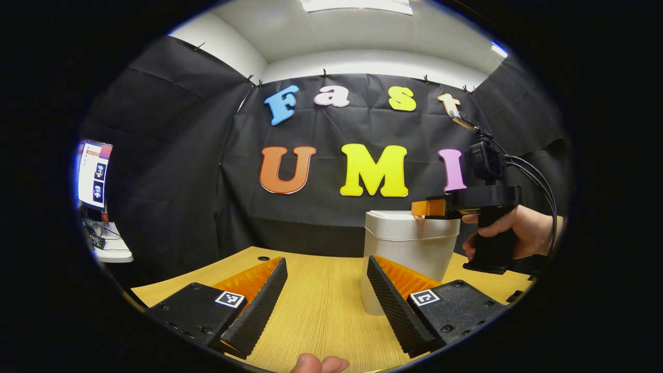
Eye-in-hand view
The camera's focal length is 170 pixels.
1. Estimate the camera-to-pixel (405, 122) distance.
Depth: 81.9 cm.
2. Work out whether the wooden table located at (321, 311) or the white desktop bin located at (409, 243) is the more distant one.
That would be the wooden table.
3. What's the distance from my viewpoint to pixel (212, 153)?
The camera is 70.8 cm from pixel (212, 153).
